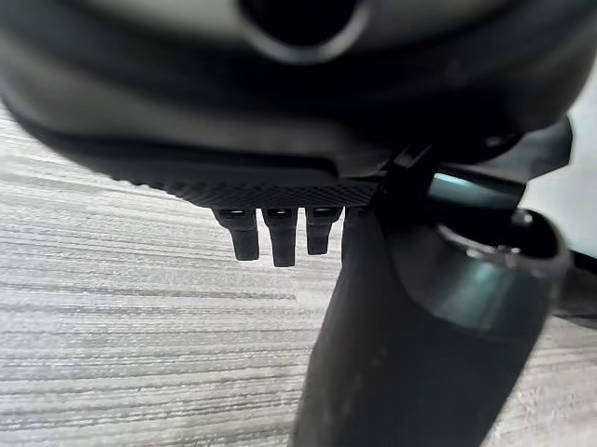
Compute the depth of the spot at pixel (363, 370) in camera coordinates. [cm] roughly 7.1 centimetres
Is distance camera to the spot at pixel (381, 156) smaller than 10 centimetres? yep
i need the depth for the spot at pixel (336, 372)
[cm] roughly 7.9 centimetres
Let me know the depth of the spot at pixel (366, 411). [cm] roughly 7.3 centimetres
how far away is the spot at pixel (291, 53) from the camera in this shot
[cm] roughly 4.4 centimetres
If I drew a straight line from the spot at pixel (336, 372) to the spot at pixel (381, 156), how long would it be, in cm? roughly 5.9 centimetres
